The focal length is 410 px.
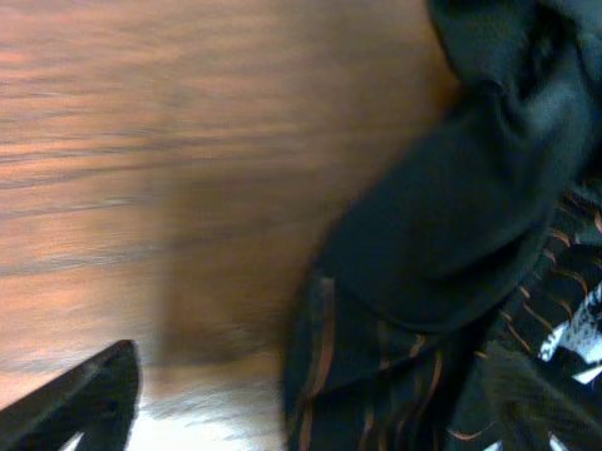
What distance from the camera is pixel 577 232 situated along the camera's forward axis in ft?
0.444

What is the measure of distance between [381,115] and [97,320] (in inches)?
4.54

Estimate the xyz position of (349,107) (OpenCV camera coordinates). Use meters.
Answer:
(0.017, -0.042, 0.142)

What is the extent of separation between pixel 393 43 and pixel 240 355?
0.121 metres

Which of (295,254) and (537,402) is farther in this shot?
(295,254)

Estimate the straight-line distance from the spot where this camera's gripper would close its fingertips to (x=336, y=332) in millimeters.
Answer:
34

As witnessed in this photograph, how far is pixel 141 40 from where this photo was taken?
136mm

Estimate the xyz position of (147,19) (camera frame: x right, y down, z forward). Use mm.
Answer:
(-52, -70, 137)

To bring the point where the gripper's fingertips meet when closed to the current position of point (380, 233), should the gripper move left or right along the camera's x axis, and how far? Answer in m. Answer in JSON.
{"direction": "right", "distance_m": 0.025}

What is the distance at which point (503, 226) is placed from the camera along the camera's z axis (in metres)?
0.133

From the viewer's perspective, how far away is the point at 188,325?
5.06 inches

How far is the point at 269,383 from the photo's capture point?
5.09 inches

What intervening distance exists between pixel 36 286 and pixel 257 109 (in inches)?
3.50

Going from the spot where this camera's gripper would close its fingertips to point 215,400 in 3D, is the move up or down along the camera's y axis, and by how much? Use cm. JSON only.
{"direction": "down", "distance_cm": 2.0}

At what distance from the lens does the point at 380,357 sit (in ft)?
0.416

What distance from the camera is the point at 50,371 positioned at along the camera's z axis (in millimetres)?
123

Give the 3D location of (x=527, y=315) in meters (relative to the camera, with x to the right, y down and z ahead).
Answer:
(0.075, 0.030, 0.133)

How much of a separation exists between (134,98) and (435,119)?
0.104 meters

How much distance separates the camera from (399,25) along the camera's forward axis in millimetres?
148

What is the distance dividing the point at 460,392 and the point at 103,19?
0.170 metres

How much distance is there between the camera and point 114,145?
13.2 cm

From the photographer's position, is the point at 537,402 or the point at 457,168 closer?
the point at 537,402

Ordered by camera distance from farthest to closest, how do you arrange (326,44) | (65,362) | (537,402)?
1. (326,44)
2. (65,362)
3. (537,402)

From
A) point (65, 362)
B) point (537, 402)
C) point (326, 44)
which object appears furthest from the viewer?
point (326, 44)

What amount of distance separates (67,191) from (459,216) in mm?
127

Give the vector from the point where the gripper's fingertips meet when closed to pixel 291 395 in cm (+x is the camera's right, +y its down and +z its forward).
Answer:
(-0.4, 1.9, 3.3)

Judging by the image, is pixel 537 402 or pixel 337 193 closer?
pixel 537 402
